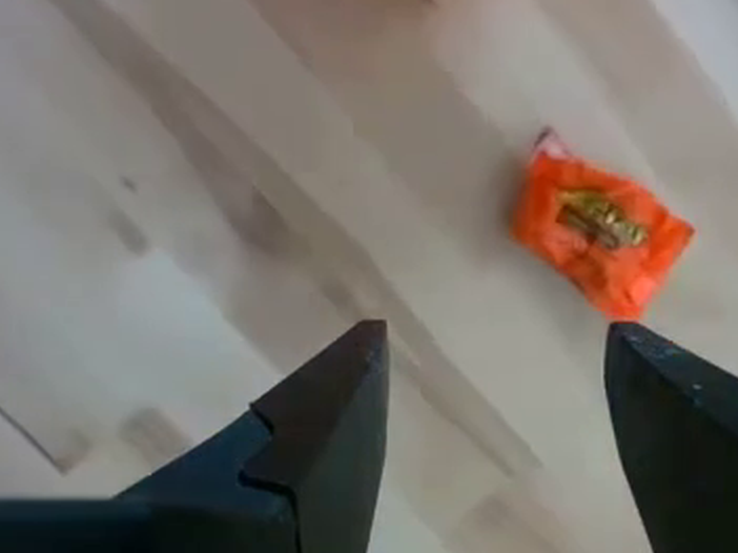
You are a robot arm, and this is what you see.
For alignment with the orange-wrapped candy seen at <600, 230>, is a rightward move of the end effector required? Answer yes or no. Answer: Yes.
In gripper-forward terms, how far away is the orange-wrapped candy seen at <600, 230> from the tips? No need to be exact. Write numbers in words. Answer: Seven inches.
